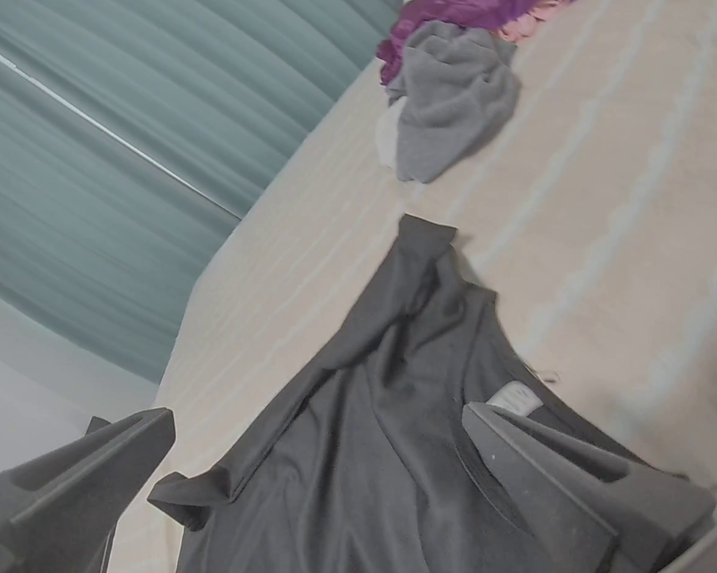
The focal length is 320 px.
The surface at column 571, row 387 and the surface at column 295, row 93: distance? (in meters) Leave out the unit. 1.542
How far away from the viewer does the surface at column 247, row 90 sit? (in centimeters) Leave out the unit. 123.9
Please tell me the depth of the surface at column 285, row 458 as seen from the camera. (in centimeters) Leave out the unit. 29.8
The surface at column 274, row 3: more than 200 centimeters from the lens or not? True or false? false
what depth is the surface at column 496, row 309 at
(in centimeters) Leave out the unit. 22.4
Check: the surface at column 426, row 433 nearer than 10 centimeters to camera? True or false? false
